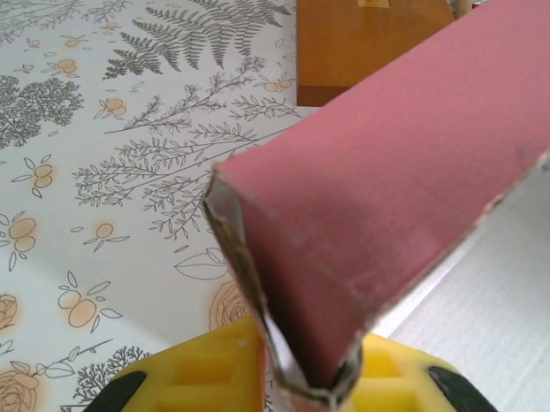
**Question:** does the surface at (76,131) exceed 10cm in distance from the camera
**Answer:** Yes

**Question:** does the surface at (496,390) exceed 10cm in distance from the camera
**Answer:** Yes

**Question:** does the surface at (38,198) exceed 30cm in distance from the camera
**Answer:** No

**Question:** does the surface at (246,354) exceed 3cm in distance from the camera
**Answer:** Yes

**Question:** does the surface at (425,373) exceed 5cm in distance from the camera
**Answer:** Yes

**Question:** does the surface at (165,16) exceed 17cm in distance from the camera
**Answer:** Yes

